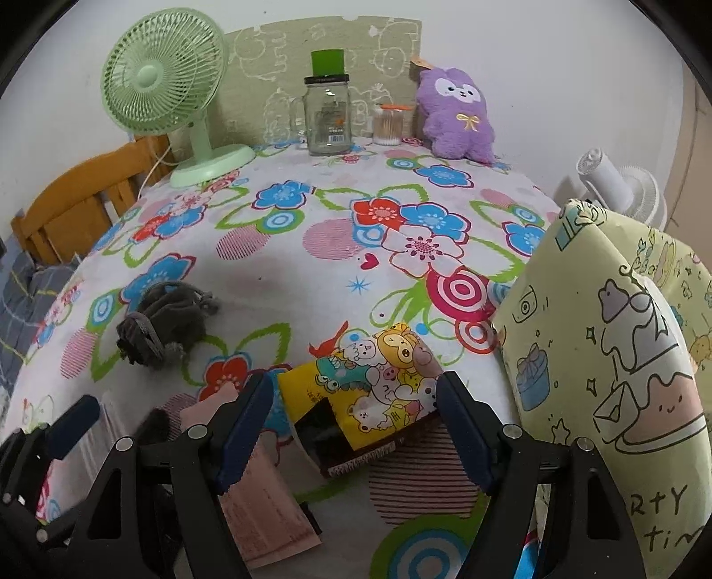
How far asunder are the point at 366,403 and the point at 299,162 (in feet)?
1.28

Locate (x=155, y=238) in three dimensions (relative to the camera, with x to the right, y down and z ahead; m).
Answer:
(-0.237, -0.080, 0.258)

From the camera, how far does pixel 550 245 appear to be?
0.300 ft

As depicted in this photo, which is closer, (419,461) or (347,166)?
(419,461)

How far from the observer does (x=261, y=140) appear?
488mm

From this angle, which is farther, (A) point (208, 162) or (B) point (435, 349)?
(A) point (208, 162)

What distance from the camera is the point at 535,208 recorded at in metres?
0.29

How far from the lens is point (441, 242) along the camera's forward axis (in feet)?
0.74

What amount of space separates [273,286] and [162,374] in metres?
0.10

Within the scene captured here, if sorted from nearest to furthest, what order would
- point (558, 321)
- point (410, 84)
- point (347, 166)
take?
point (558, 321)
point (347, 166)
point (410, 84)

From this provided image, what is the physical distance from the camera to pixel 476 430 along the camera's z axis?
0.07m

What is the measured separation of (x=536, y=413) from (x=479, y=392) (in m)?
0.04

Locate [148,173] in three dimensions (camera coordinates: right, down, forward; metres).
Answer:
(-0.482, -0.309, 0.453)

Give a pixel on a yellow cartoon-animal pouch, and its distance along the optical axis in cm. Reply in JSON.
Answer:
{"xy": [378, 379], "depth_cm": 11.5}

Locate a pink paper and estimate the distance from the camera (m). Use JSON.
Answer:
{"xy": [263, 503], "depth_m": 0.091}

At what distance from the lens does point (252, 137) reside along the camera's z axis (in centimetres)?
48.0

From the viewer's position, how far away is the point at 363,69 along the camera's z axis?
39.0 cm

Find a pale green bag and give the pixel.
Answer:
[623,356]

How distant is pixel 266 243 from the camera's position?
0.23 metres

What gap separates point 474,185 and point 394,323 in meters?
0.27
